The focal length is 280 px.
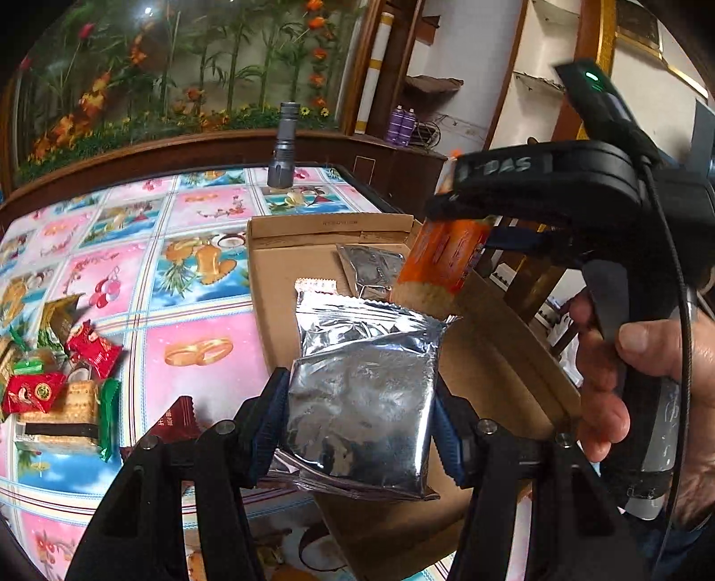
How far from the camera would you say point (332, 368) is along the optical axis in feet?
0.342

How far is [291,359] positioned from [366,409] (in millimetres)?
104

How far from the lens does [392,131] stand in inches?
48.53

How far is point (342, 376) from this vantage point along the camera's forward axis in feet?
0.335

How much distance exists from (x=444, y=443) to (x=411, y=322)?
52 mm

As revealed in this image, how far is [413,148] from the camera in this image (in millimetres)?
1303

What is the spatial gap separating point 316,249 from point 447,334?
164mm

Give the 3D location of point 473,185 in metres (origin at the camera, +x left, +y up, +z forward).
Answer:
(-0.051, 0.050, 0.104)

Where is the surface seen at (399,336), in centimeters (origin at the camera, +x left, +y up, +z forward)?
(-1.8, -1.5, 11.1)

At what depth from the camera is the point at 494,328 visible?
240mm

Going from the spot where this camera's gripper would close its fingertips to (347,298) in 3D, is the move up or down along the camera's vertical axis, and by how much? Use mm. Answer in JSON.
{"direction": "up", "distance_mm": 36}

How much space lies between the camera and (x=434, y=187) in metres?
1.533

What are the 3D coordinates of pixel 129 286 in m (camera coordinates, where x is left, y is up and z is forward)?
(0.218, 0.014, 0.198)

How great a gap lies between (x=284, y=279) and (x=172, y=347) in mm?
119

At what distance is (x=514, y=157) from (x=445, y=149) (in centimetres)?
164.2

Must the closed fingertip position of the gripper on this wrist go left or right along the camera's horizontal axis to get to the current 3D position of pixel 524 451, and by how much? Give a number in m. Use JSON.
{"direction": "right", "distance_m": 0.050}

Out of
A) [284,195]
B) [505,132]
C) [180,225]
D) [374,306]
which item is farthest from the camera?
[505,132]

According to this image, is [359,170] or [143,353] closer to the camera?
[143,353]

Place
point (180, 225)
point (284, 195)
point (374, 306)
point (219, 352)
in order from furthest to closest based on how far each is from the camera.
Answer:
point (284, 195) → point (180, 225) → point (219, 352) → point (374, 306)

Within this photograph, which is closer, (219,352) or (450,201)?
(450,201)

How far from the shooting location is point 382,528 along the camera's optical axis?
11.0cm

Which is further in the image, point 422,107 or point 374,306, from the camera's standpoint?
point 422,107

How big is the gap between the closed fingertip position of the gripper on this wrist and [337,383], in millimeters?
31

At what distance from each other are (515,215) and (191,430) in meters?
0.191

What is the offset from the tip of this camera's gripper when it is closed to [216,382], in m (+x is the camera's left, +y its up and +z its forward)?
(0.092, -0.020, 0.029)

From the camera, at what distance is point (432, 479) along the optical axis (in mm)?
136

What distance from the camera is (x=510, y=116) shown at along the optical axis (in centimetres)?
87.6
